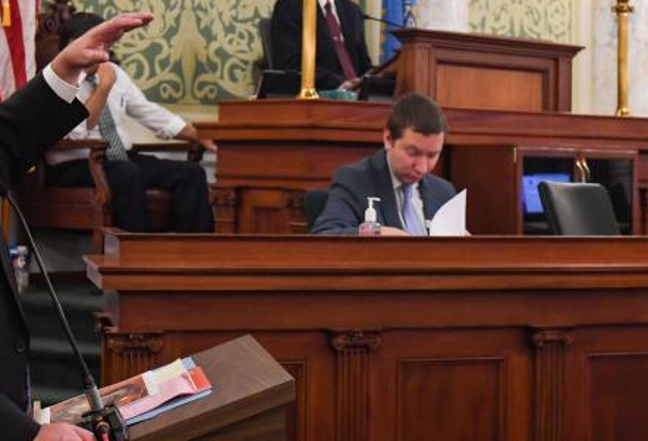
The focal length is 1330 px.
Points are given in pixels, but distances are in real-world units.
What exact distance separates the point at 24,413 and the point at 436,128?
102 inches

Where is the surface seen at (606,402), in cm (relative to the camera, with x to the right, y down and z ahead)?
(74, 48, 352)

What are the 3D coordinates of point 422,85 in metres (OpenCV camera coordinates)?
(0.44, -0.60, 5.86)

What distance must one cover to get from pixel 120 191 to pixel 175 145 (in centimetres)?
69

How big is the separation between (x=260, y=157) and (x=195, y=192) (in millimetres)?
610

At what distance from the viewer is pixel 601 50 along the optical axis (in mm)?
10353

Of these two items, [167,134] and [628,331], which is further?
[167,134]

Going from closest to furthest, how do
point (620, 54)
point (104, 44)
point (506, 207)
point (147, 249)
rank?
point (104, 44)
point (147, 249)
point (506, 207)
point (620, 54)

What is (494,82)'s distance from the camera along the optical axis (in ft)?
20.3

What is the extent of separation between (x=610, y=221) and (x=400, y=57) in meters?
1.50

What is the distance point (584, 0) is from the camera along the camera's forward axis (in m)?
10.5

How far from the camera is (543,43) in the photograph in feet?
20.6

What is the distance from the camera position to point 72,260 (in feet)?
21.1

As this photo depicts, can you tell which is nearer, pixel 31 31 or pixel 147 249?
pixel 147 249

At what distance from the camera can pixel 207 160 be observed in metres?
7.68

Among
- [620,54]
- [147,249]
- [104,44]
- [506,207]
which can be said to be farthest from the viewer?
[620,54]

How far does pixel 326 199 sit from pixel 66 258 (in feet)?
7.19

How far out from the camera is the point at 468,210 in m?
5.87

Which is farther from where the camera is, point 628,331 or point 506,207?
point 506,207

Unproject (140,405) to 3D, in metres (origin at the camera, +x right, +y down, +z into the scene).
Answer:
(-0.27, 0.27, 1.97)

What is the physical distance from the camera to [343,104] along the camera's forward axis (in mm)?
5670

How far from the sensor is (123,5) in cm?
754

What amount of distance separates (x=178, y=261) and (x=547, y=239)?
0.98 m
